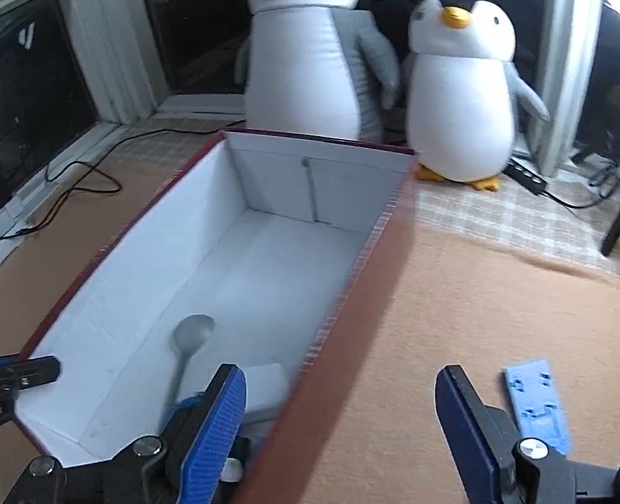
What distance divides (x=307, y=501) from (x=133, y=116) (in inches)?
28.58

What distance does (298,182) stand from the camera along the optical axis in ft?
1.19

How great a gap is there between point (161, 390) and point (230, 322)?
0.274 ft

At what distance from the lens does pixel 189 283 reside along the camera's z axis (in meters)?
0.36

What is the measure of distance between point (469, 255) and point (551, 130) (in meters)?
0.20

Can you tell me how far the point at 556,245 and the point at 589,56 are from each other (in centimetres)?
21.6

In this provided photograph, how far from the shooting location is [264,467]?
0.476 feet

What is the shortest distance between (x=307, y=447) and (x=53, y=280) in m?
0.38

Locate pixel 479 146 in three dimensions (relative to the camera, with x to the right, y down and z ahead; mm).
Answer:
(171, -111, 356)

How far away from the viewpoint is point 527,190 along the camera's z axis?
1.287 feet

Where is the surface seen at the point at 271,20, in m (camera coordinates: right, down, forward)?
(-0.046, -0.252, 0.362)

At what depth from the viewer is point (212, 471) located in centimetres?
8.1

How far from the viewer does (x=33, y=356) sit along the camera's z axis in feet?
0.69

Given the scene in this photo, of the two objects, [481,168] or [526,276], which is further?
[481,168]

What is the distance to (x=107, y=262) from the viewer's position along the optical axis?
0.26 m

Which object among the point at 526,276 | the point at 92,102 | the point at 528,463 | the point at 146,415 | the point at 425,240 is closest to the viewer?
the point at 528,463

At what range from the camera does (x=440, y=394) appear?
0.10 m

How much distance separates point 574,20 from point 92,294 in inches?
19.88

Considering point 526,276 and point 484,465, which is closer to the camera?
point 484,465

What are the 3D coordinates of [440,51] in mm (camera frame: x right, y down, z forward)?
(124, -198, 323)

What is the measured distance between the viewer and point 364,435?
23.8cm

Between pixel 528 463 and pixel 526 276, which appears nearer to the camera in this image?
pixel 528 463

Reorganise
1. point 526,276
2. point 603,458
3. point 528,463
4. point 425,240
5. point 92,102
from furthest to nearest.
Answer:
point 92,102 → point 425,240 → point 526,276 → point 603,458 → point 528,463
